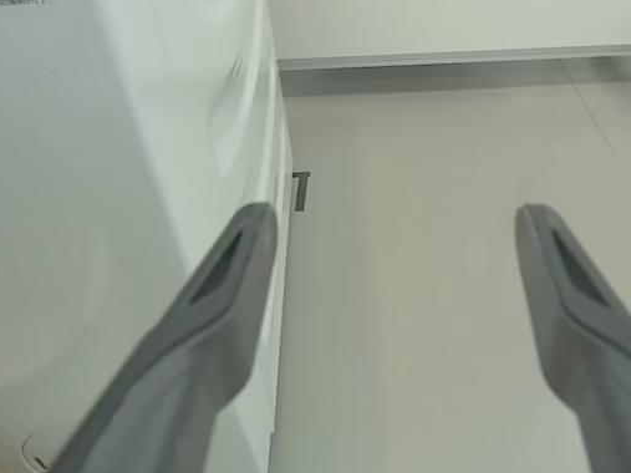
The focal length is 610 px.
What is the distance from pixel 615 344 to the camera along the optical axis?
0.081 m

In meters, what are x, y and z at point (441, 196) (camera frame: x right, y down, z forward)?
(0.165, -0.056, 0.793)

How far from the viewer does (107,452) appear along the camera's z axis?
0.068 metres

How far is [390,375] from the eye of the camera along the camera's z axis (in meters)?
0.596

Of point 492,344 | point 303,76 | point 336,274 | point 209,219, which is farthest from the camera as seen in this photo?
point 303,76

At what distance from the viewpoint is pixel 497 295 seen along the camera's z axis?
65.9cm

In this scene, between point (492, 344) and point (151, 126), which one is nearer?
point (151, 126)

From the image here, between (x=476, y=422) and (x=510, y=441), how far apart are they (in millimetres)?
34

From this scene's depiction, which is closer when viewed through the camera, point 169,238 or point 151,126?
point 151,126

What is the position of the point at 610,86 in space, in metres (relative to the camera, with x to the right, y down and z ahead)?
(0.495, -0.255, 0.974)

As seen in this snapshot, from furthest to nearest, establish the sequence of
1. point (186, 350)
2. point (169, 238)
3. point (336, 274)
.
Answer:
1. point (336, 274)
2. point (169, 238)
3. point (186, 350)

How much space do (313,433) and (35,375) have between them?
25.3 cm

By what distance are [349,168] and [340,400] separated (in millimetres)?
374

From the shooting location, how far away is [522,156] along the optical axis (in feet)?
2.780

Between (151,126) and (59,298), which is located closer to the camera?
(151,126)

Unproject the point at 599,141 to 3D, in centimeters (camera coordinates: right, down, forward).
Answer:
(41.8, -14.3, 86.1)

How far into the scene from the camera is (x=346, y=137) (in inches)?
36.11

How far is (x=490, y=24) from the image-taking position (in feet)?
2.854

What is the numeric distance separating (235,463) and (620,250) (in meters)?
0.496

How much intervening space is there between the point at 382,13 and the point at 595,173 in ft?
1.241

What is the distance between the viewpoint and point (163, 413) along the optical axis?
0.240ft

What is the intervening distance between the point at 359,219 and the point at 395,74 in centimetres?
39.6

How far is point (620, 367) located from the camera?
0.077m
